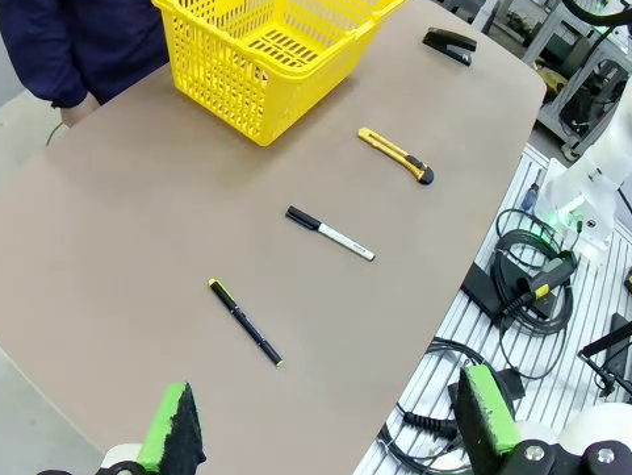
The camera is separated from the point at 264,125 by 64.4cm.
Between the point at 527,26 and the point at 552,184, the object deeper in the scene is the point at 527,26.
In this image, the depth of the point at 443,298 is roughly 66.1cm.
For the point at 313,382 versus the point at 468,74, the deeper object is the point at 468,74.
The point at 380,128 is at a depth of 79.9cm.
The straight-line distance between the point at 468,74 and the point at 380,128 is 32.9cm.
